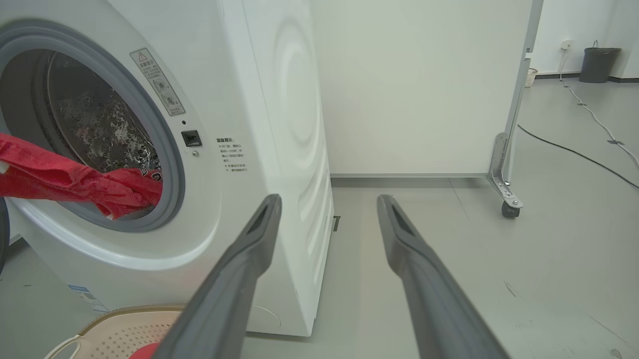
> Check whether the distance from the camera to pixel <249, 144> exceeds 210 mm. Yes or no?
Yes
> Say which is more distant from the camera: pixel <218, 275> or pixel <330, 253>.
The more distant is pixel <330, 253>.
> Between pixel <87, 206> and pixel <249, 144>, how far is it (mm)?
roughly 390 mm
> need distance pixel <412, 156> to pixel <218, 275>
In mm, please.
That's roughly 925 mm.
